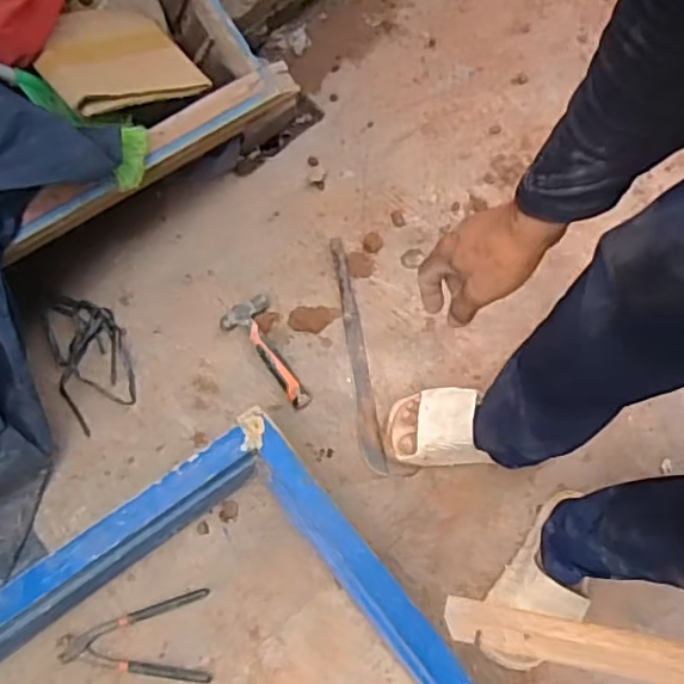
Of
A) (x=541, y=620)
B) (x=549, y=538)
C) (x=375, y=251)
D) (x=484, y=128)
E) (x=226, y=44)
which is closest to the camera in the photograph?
(x=541, y=620)

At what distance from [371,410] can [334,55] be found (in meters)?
0.76

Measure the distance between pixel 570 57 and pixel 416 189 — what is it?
0.52 metres

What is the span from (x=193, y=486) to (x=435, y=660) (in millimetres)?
397

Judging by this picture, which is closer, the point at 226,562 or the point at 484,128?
the point at 226,562

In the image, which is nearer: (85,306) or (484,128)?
(85,306)

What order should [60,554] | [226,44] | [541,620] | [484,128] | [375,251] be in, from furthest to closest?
1. [484,128]
2. [375,251]
3. [226,44]
4. [60,554]
5. [541,620]

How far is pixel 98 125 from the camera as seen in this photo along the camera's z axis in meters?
1.01

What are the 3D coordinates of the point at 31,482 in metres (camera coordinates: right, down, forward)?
(-0.476, 0.216, 1.054)

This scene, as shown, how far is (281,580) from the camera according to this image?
3.489 ft

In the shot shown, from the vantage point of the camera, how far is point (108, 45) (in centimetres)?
105.0

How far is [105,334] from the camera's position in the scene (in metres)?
1.17

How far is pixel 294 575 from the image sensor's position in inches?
42.13

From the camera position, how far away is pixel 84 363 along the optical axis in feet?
3.77

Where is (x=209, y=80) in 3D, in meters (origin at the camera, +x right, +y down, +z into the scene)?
(-0.214, -0.421, 1.130)

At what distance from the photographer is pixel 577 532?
99.8cm

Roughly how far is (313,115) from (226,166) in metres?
0.23

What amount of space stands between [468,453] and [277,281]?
45.0 centimetres

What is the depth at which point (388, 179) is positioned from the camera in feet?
4.45

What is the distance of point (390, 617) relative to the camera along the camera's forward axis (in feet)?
3.05

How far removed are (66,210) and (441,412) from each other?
0.64 metres

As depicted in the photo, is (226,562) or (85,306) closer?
(226,562)

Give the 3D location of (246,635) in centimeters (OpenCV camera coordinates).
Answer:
(-14.3, 43.9, 103.0)
